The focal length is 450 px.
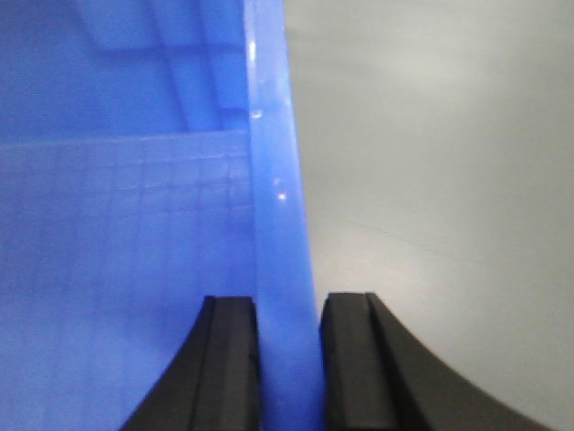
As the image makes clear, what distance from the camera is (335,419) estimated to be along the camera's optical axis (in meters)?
0.087

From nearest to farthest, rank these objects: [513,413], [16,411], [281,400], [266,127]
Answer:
[513,413], [281,400], [266,127], [16,411]

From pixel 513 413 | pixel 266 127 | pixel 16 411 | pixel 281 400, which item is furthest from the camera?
pixel 16 411

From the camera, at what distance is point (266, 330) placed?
11.3cm

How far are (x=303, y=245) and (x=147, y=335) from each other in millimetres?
179

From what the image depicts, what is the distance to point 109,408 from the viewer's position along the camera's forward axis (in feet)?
0.836

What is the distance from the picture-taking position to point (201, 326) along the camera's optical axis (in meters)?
0.105

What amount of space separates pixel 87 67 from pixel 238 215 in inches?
5.15

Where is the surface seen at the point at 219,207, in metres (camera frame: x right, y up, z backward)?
(-0.047, 0.005, -0.316)

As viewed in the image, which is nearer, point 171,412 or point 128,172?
point 171,412

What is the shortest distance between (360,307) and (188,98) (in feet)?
0.663

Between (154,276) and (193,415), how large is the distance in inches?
8.81

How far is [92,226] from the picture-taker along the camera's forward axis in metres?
0.308

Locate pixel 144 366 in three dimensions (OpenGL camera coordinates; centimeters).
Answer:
(-8.1, -8.7, -26.5)

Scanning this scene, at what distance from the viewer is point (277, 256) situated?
12.0cm

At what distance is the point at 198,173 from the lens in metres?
0.319

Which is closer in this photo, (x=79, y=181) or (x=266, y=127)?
(x=266, y=127)

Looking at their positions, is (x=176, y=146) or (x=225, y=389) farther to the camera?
(x=176, y=146)

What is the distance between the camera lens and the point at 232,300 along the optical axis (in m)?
0.114

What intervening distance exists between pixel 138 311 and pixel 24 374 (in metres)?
0.070

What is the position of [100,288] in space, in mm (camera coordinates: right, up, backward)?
(-115, -45, -284)

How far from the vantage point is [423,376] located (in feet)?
0.264
